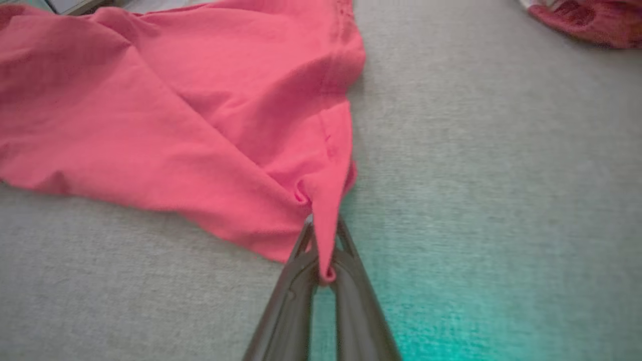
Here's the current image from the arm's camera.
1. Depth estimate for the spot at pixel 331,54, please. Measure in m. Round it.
About 0.13 meters
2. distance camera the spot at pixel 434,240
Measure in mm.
About 96 millimeters
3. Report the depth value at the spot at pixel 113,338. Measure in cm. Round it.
About 9 centimeters
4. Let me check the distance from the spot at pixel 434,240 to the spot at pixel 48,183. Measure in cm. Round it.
About 20 centimeters
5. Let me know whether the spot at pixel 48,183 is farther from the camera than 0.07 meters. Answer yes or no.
Yes
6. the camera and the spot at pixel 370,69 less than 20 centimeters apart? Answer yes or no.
Yes
